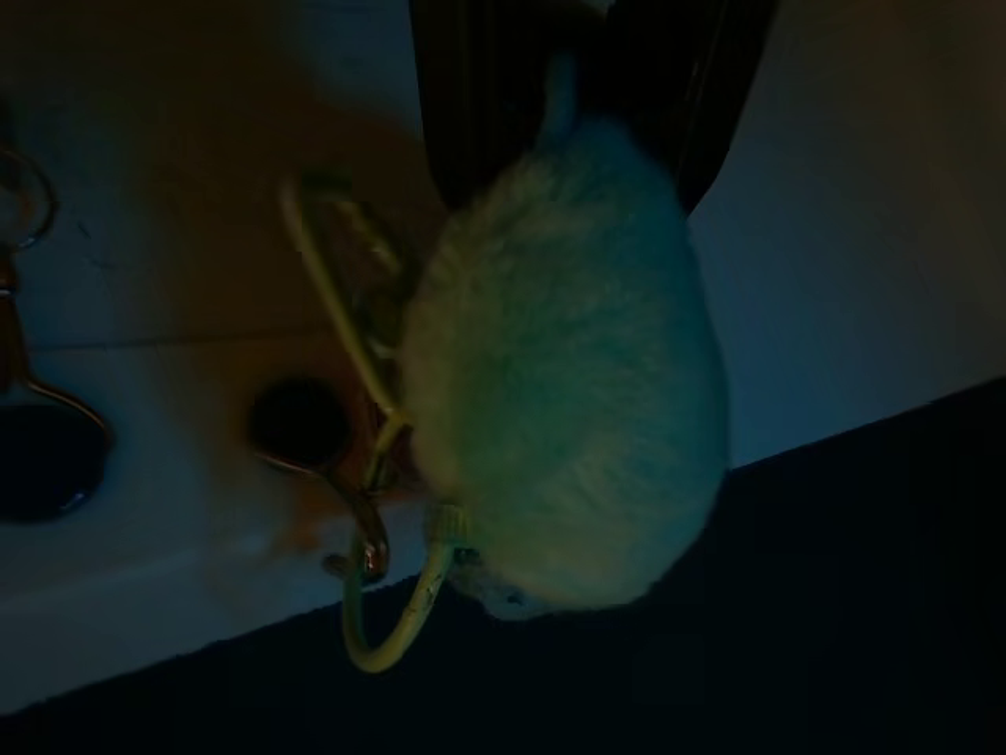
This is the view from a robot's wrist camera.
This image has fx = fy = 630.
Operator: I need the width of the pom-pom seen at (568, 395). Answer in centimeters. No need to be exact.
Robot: Around 4cm.
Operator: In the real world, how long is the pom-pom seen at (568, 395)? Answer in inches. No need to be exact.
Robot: Around 2in.
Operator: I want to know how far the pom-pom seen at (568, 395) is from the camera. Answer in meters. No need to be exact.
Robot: Around 0.06m.
